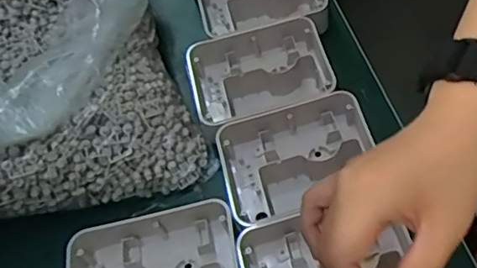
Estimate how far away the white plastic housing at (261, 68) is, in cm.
52.5
